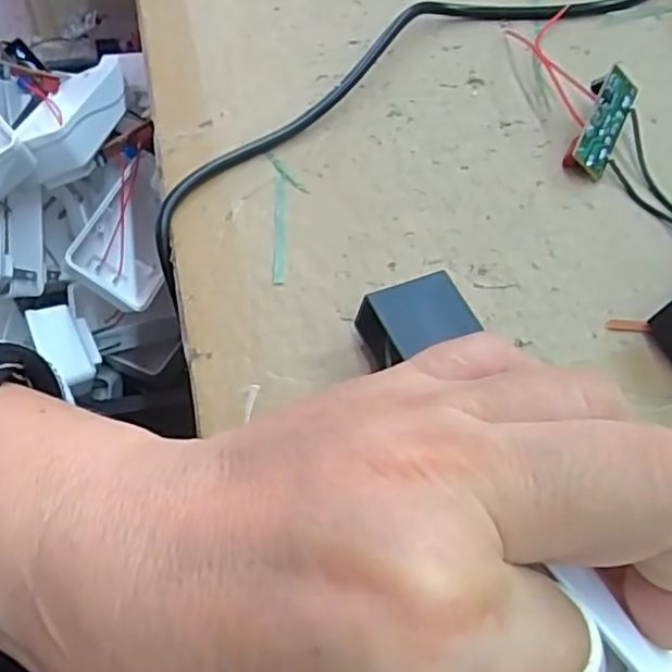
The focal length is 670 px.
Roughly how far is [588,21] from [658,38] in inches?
1.24

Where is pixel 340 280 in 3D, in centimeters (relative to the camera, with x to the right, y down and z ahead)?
(0.2, -1.9, 22.5)

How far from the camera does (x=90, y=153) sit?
0.393m

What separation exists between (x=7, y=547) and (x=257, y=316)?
106mm

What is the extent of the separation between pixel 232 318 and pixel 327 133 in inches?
3.50

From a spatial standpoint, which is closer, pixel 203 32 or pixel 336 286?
pixel 336 286

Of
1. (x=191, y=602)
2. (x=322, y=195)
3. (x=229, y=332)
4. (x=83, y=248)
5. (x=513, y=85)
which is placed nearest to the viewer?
(x=191, y=602)

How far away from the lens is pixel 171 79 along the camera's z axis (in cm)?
27.5

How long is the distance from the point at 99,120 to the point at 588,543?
1.251 ft

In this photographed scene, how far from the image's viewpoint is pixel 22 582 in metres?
0.127

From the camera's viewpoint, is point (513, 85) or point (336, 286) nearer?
point (336, 286)

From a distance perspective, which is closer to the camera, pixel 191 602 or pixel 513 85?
pixel 191 602

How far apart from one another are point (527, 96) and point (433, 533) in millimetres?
224

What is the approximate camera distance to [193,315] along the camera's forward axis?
218 mm

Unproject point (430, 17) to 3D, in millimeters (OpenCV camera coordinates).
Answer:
(41, -137, 291)

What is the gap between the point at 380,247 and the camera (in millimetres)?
232

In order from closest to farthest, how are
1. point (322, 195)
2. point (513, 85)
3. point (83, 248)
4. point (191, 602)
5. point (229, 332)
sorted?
point (191, 602) → point (229, 332) → point (322, 195) → point (513, 85) → point (83, 248)

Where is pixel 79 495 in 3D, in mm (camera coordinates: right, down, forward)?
(-51, 31, 133)

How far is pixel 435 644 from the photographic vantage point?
96 millimetres

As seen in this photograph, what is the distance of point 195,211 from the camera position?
239 millimetres

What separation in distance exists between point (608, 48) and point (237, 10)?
0.162m

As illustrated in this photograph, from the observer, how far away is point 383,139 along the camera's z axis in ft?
0.850

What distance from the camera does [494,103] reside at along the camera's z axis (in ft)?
0.890
